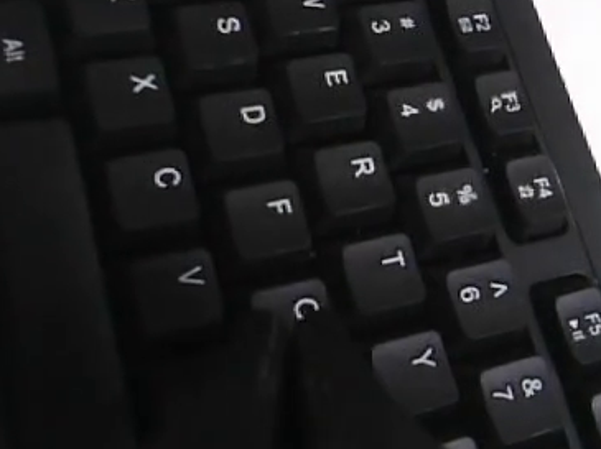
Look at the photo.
Please identify which of the surface at [526, 40] and the surface at [371, 291] is nearest the camera.

the surface at [371, 291]

From this vantage point, how far off is the surface at [481, 170], in cm?

16.9cm

How far is it from the surface at [175, 326] over to the surface at [371, 291], in cm?

3.7cm

From this vantage point, how far off is the surface at [366, 393], in cm?

9.2cm

What depth would a depth sensor at the camera report for the surface at [17, 410], in cm?

13.1cm

